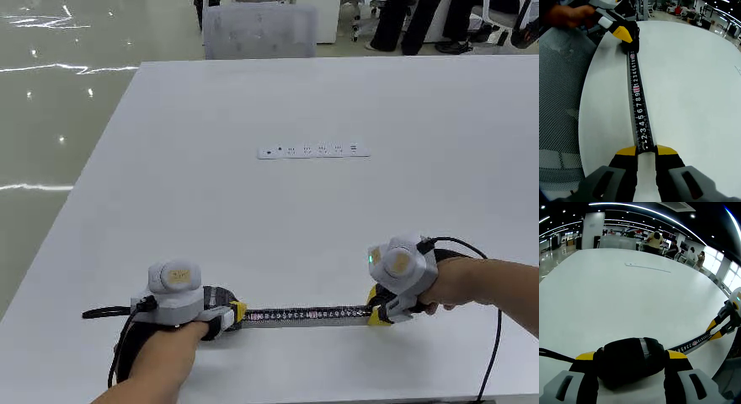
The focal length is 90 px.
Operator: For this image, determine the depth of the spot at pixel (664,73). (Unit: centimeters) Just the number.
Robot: 18
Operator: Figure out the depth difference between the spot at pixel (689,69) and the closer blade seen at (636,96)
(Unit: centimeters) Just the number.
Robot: 4
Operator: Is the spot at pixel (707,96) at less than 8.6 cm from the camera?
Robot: No
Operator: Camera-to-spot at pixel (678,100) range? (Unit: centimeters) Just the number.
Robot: 15
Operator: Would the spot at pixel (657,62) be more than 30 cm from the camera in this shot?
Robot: No
